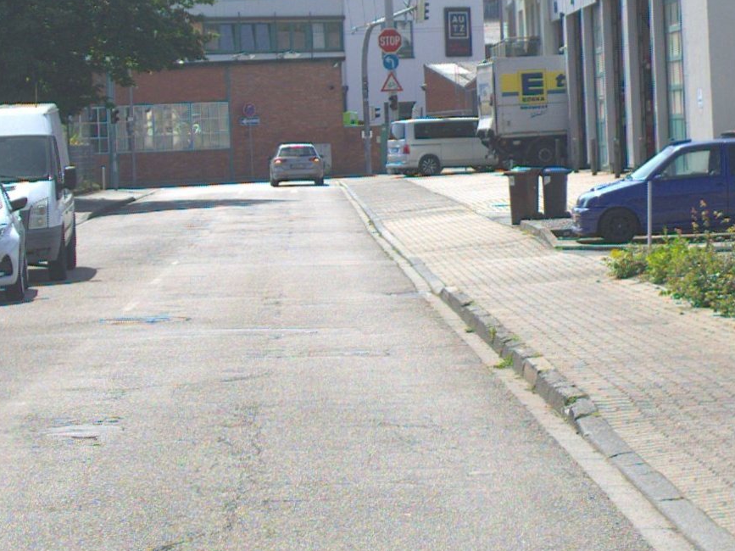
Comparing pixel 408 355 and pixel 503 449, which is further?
pixel 408 355

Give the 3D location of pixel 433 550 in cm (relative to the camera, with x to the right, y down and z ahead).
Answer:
(25, 105, 1121)

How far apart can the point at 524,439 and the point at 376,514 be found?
3.14 metres

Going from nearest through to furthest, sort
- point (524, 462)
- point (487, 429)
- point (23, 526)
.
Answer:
point (23, 526) → point (524, 462) → point (487, 429)

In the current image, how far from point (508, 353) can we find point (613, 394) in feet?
15.6

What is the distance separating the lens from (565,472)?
13.8m

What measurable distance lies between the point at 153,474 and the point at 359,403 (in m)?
3.79

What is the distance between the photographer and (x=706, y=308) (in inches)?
917

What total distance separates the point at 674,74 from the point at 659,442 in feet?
194

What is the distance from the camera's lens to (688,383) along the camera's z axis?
666 inches

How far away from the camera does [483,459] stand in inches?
572

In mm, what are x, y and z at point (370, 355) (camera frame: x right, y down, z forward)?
(21, 584, 21363)

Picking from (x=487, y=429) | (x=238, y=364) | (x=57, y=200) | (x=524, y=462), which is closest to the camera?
(x=524, y=462)

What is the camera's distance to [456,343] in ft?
74.4

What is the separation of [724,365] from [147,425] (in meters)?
3.79

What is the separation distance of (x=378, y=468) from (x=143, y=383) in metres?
5.09

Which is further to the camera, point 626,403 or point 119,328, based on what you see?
point 119,328

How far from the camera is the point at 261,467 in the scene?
1428 cm

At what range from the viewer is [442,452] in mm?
14875

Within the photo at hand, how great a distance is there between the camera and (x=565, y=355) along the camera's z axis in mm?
19337

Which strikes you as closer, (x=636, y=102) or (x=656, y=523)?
(x=656, y=523)

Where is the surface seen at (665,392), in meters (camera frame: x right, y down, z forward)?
(1.70, 0.66, 16.56)

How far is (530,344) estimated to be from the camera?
2152 cm
